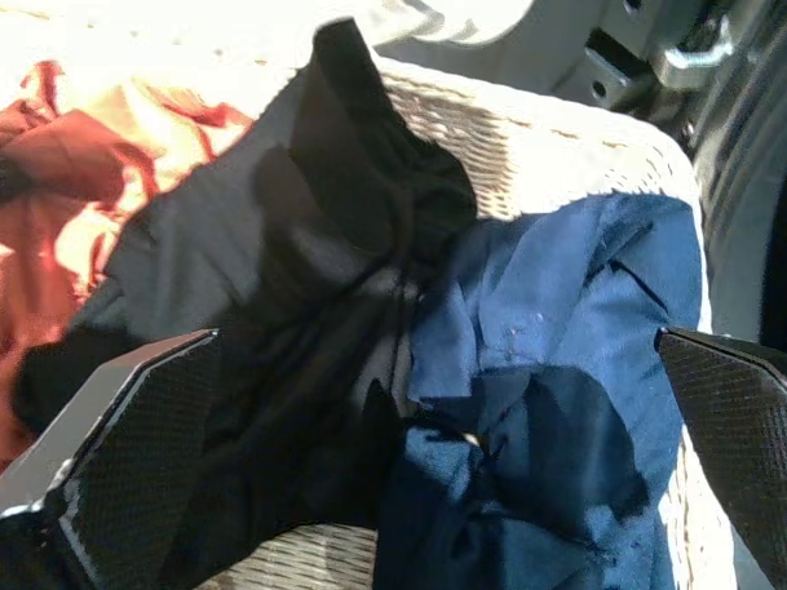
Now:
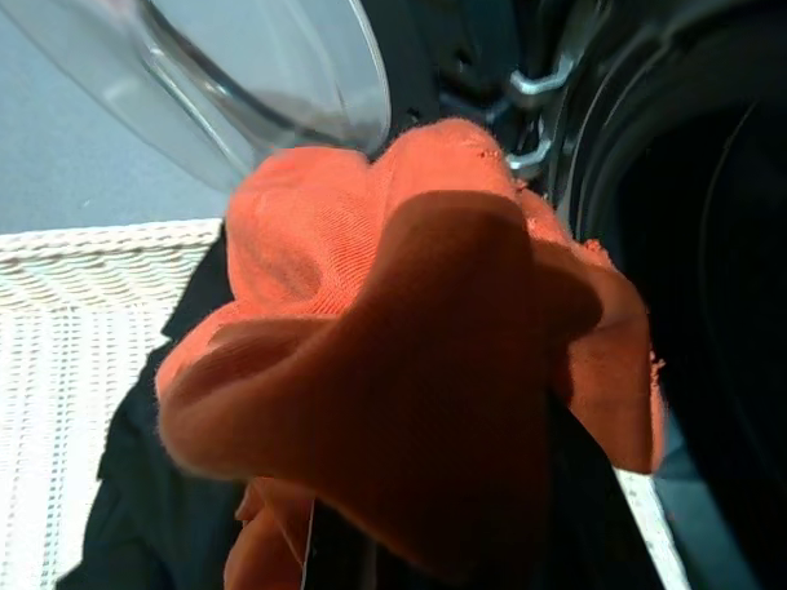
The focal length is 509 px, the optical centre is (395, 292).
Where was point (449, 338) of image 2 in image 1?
moved
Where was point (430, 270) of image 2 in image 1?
moved
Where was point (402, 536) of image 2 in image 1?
moved
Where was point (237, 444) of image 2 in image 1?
on the gripper
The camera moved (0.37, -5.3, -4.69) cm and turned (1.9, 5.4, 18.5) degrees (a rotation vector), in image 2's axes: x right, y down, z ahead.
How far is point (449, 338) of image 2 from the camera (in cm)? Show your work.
Same point in image 1: it moved, so can't triangulate
Estimated depth: about 7.2 cm
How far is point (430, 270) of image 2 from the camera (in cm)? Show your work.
Same point in image 1: it moved, so can't triangulate
Estimated depth: about 7.3 cm
